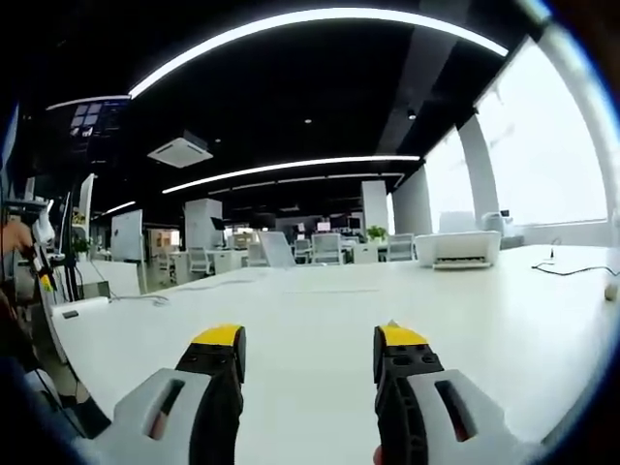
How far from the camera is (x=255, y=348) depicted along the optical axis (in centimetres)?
26.5

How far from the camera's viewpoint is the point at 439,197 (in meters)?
3.575

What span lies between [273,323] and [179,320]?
0.208 m

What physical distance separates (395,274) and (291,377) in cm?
68.5

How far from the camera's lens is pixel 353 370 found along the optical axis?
19.9cm

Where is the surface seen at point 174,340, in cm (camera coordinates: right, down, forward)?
(-22.4, 17.5, 25.2)

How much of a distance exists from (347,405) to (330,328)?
0.194 meters

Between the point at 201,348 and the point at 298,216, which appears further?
the point at 298,216

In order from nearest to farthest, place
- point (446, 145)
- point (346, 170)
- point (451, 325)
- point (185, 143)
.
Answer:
point (451, 325)
point (185, 143)
point (446, 145)
point (346, 170)

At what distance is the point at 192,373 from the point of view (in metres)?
0.056

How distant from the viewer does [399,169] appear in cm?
494.9

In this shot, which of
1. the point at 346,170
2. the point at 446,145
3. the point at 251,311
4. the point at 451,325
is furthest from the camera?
the point at 346,170

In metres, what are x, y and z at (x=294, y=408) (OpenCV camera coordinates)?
(-0.013, 0.161, 0.139)

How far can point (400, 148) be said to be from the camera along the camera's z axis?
3789mm

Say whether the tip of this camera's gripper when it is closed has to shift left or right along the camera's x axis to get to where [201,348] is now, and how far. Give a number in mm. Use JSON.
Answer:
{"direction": "left", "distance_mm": 62}

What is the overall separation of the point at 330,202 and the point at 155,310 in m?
5.594

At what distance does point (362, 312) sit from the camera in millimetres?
401

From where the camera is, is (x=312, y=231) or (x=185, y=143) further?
(x=312, y=231)

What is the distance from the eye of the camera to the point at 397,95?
2.116 metres

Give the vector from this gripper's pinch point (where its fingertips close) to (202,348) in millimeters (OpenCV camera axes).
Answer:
(-61, -3, -52)

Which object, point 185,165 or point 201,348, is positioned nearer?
point 201,348

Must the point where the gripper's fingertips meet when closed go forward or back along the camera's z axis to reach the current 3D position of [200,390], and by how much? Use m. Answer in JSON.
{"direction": "back", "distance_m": 0.081}

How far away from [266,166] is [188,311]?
418.7cm

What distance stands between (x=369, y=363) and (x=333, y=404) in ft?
0.276

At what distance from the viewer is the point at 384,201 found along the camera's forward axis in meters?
5.558

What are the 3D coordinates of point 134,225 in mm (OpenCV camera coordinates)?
(-2091, -123, 1770)

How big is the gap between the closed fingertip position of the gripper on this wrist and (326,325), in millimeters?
251
